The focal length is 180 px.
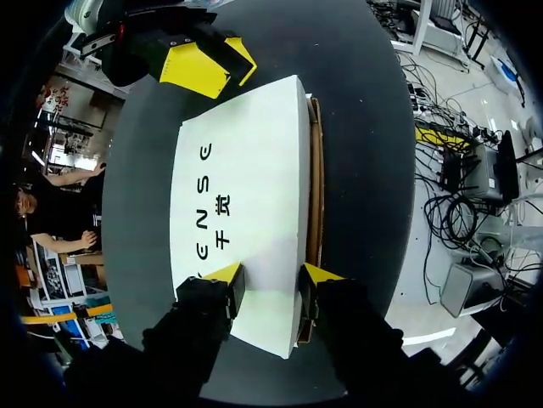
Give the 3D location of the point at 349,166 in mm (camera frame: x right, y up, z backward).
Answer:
(66, 29, -143)

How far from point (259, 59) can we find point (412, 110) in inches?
7.68

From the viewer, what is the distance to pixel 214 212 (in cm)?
12.2

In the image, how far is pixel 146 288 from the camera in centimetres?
24.0

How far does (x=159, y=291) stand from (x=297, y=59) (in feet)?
1.29

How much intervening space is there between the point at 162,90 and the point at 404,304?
1214 millimetres

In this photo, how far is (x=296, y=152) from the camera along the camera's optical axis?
94 mm

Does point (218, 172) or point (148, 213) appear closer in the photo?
point (218, 172)

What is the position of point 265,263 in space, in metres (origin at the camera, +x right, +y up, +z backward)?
(-0.005, -0.037, -0.100)

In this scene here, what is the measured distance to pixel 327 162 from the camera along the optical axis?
0.15m

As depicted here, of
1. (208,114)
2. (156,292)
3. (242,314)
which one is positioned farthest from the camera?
(156,292)

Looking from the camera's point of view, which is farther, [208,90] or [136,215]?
[136,215]

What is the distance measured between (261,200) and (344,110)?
120 mm

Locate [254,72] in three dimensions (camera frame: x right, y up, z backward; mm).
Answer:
(-23, 159, -184)

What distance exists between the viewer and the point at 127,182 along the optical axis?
27.8cm

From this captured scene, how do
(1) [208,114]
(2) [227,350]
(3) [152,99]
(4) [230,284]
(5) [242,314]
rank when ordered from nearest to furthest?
(4) [230,284], (5) [242,314], (1) [208,114], (2) [227,350], (3) [152,99]

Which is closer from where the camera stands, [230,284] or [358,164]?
[230,284]

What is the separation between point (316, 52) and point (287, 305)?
253 mm

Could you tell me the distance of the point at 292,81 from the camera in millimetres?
96

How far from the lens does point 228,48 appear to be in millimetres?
100

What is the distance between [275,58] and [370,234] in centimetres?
22.7

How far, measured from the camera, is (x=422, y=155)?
2.060 feet

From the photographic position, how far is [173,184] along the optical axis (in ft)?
0.51
